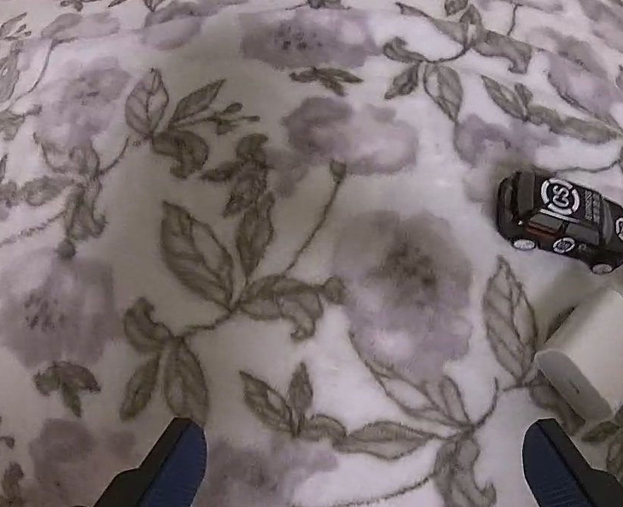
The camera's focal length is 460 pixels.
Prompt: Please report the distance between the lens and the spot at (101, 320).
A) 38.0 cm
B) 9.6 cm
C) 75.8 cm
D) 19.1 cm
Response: D)

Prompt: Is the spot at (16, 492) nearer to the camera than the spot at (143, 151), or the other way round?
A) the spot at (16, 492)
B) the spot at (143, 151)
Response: A)

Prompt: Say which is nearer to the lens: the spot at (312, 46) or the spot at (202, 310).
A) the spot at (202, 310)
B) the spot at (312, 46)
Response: A)

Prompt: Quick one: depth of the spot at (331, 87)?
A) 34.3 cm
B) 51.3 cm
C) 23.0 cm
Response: C)

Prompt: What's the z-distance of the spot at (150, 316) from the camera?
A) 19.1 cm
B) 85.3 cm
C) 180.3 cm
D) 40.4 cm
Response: A)

